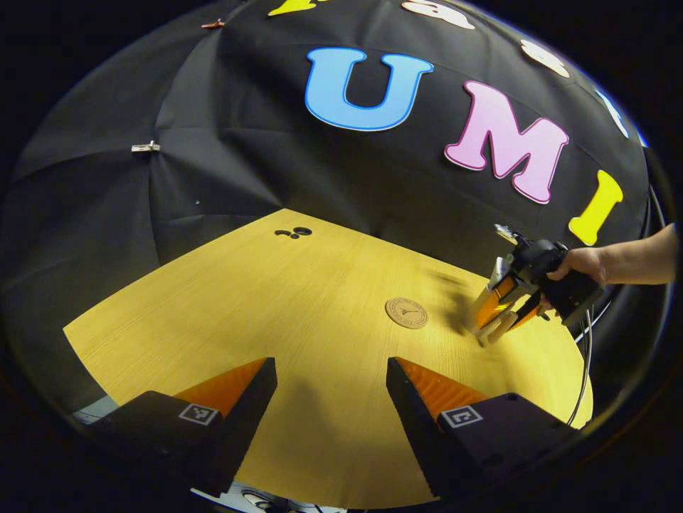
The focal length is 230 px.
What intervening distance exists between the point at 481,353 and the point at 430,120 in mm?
600

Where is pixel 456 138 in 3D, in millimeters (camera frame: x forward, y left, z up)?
(455, -295, 342)

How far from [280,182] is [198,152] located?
297 mm

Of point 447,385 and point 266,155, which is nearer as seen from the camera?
point 447,385

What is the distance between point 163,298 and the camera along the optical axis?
271 mm

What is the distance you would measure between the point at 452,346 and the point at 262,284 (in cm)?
35.4

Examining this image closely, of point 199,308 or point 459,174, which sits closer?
point 199,308

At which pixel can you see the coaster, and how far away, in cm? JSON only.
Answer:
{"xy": [406, 313], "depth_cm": 39.8}

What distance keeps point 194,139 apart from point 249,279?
558 millimetres

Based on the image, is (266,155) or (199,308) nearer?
(199,308)

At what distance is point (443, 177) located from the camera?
532 mm

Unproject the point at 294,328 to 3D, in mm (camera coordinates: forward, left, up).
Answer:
(304, 67, -117)

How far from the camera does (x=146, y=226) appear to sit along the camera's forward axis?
1.628 feet

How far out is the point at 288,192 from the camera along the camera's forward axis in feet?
2.196

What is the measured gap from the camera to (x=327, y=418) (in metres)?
0.189

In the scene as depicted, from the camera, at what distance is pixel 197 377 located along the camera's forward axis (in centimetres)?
18.6

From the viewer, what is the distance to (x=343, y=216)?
2.234ft

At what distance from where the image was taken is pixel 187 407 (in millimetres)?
61
